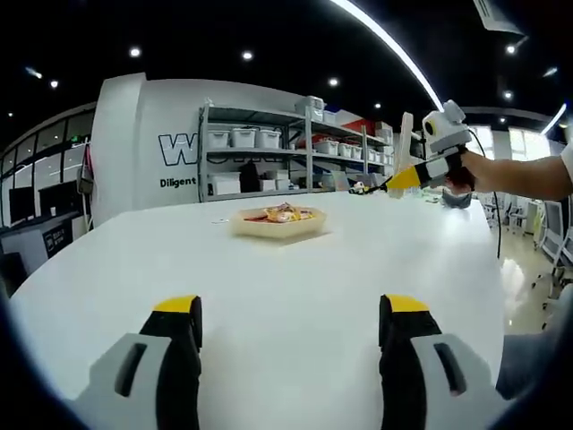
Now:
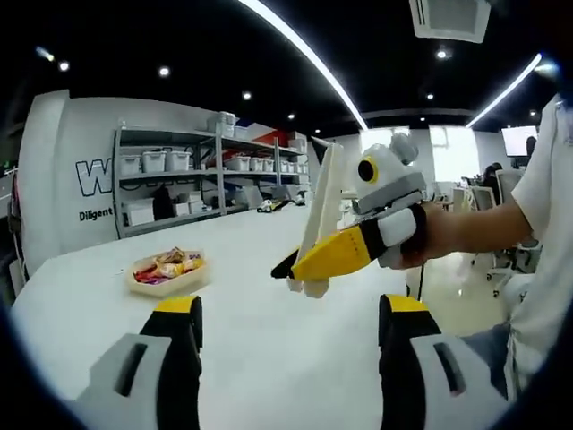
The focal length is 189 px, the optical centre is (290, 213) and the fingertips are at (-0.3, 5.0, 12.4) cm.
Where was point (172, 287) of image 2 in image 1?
[291, 231]
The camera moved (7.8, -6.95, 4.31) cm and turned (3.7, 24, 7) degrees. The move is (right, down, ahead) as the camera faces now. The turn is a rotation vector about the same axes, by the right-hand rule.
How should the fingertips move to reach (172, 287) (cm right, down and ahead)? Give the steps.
Same point in image 1: (291, 231)
Lens distortion: too large to triangulate
Depth ≈ 26.3 cm
Right of the camera ≈ -20.5 cm
Down from the camera ≈ 12.8 cm
Offset = (right, down, depth) - fingertips = (-20.5, 12.8, 26.3) - (-0.3, 5.0, 12.4) = (-20.2, 7.8, 13.9) cm
Between the fingers? no
